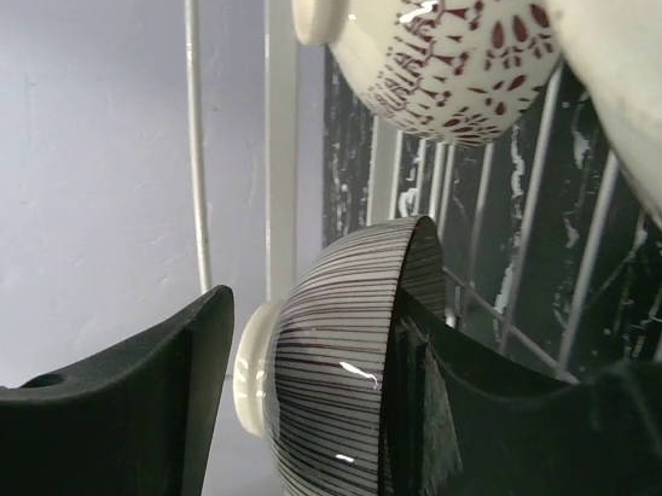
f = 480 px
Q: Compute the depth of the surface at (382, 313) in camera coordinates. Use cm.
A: 11.5cm
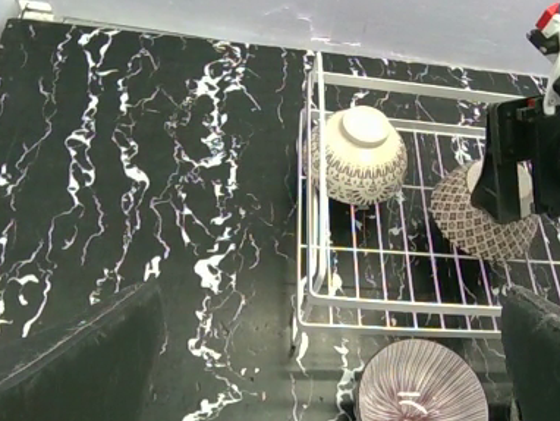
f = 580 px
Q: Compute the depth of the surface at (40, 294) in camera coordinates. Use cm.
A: 53.3cm
